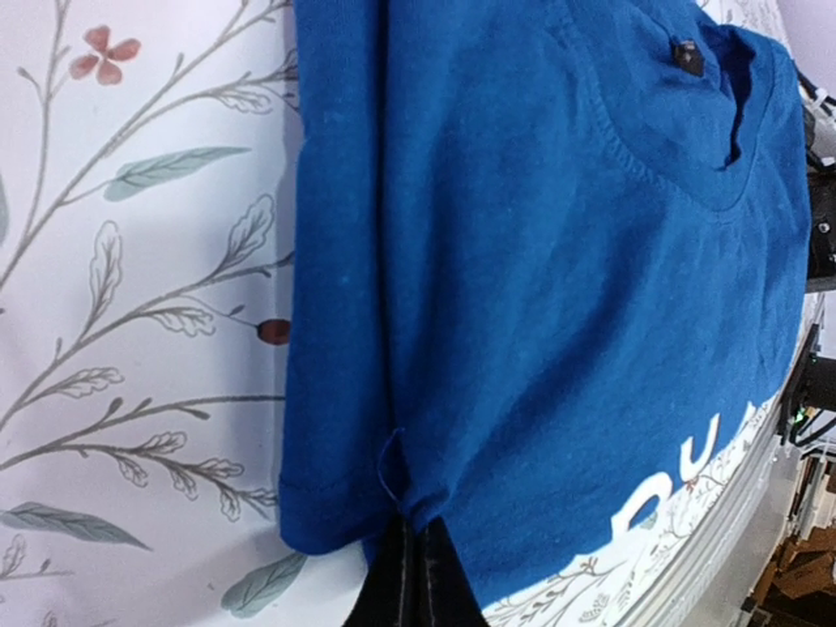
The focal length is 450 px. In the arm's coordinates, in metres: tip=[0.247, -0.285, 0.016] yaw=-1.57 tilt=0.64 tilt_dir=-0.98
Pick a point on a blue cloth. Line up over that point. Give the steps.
Blue cloth: pixel (553, 222)
Where the gripper would land: (393, 512)
Error right in the picture ≈ 0.053 m
Error up in the picture ≈ 0.073 m
Picture right, in the arm's axes = (cos(yaw), sin(yaw)) = (cos(-1.57), sin(-1.57)) = (0.001, -1.000)
Picture up, in the arm's axes = (-sin(yaw), cos(yaw)) = (1.000, 0.001)
Move = error right * picture right + error up * picture up = 0.053 * (0.001, -1.000) + 0.073 * (1.000, 0.001) = (0.073, -0.053) m
Target = tip + move = (0.247, -0.285) + (0.073, -0.053) = (0.320, -0.338) m
Distance to move = sqrt(0.073^2 + (-0.053)^2) = 0.090 m
Lined up before moving (within 0.02 m)? 0.090 >= 0.02, so no
